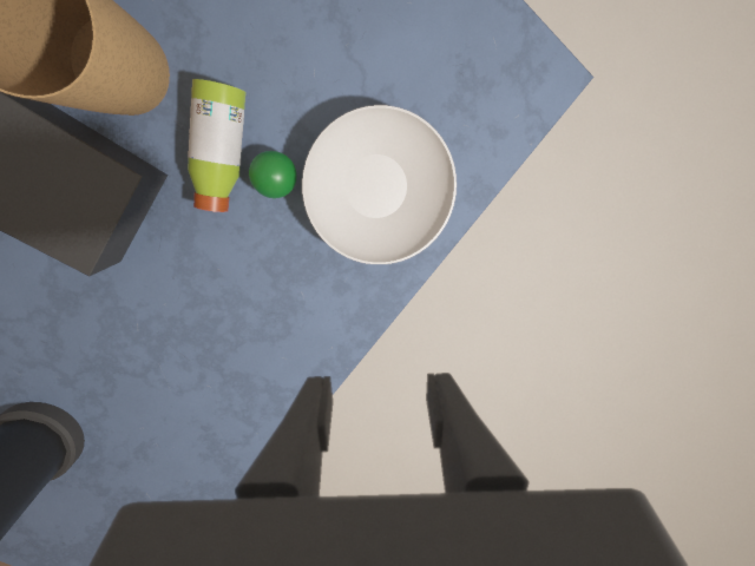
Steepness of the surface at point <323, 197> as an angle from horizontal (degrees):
42
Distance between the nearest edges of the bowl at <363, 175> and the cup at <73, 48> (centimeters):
13.4
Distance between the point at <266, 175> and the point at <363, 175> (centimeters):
9.7
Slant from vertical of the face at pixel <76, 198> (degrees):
90
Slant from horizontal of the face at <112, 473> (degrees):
0
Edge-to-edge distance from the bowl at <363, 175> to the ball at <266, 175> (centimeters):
1.3
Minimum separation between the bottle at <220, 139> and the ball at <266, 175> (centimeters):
0.9
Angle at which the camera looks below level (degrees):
72
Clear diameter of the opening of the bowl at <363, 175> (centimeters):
13.7
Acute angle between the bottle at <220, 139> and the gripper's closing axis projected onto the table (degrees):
78
